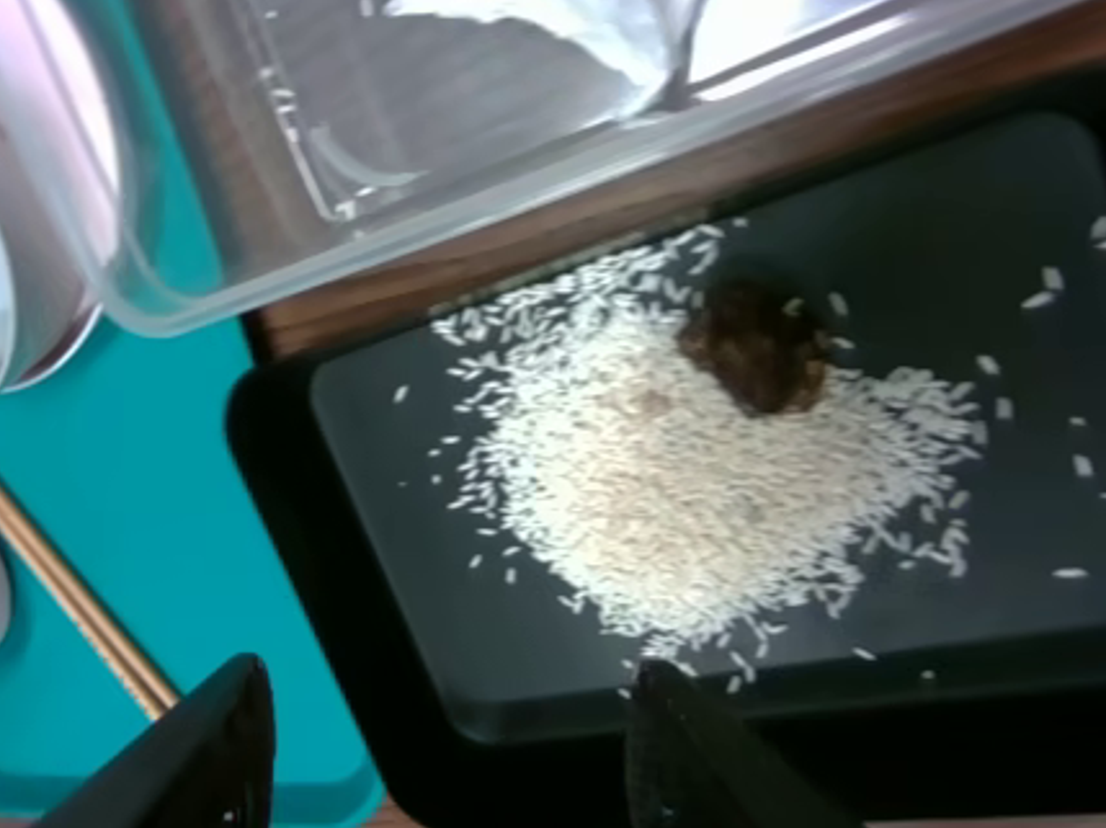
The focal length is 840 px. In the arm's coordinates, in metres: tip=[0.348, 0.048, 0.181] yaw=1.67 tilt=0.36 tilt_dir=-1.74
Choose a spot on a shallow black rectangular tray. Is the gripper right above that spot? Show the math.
Shallow black rectangular tray: pixel (1104, 718)
Where the gripper would land: (653, 326)
Gap right in the picture ≈ 0.141 m
Gap up in the picture ≈ -0.102 m
Picture right, in the arm's axes = (cos(yaw), sin(yaw)) = (cos(1.67), sin(1.67)) = (-0.099, 0.995)
Picture up, in the arm's axes = (-sin(yaw), cos(yaw)) = (-0.995, -0.099)
Move = gap right × picture right + gap up × picture up = 0.141 × (-0.099, 0.995) + (-0.102) × (-0.995, -0.099) = (0.088, 0.150) m
Goal = tip + move = (0.348, 0.048) + (0.088, 0.150) = (0.436, 0.198) m
Distance to move = √(0.088² + 0.150²) = 0.174 m
Lined up (within 0.02 m)? 0.174 ≥ 0.02, so no
